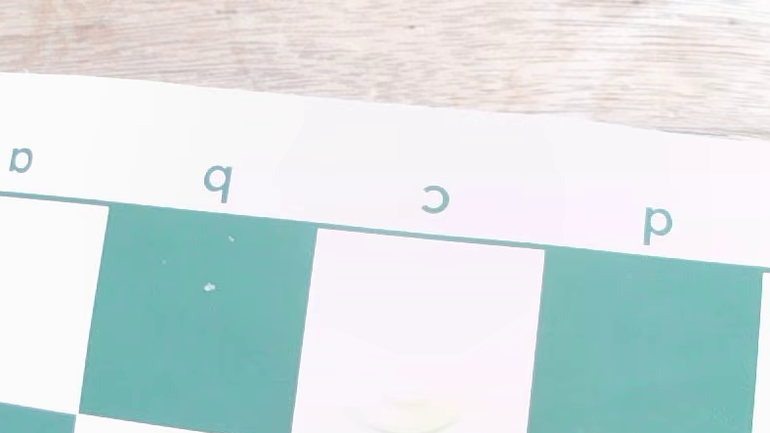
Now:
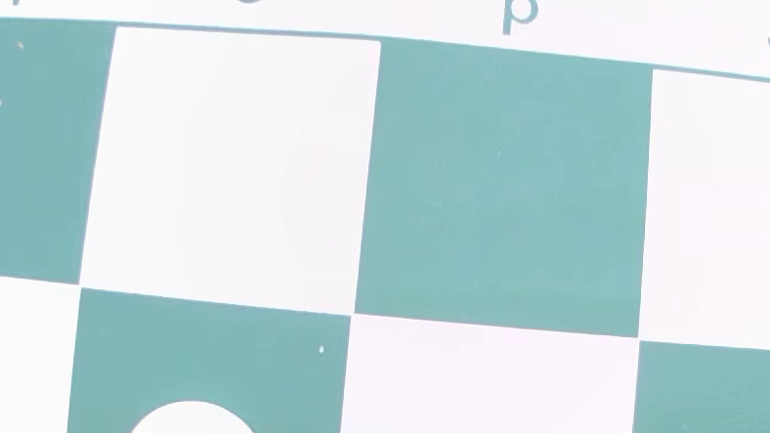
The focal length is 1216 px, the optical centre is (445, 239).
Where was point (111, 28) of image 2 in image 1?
[313, 229]
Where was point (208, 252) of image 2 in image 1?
[401, 421]
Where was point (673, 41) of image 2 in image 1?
out of view
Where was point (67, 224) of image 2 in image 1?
[278, 394]
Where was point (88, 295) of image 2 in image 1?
out of view
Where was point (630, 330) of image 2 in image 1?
out of view
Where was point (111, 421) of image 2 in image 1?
out of view
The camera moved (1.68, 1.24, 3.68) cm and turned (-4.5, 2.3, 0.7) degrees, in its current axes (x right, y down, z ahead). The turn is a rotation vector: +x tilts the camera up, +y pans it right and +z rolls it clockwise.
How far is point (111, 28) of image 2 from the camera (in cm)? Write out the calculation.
Same point in image 1: (313, 229)
Lens distortion: too large to triangulate
Depth by eye ≈ 16.3 cm
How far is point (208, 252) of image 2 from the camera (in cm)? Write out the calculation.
Same point in image 1: (401, 421)
Lens distortion: small
Without the rotation = (401, 421) rotated by (4.5, -2.3, -0.7) degrees = (354, 325)
Parallax in x = 354 − 208 = 146 px
Pixels from centre = 354 − 445 = -91 px
Depth = (focal length × move right − pixels from centre × move ahead) / parallax = (1216 × 1.68 − (-91) × 3.68) / 146 = (2042.88 − (-334.88)) / 146 = 2377.76 / 146 = 16.3 cm
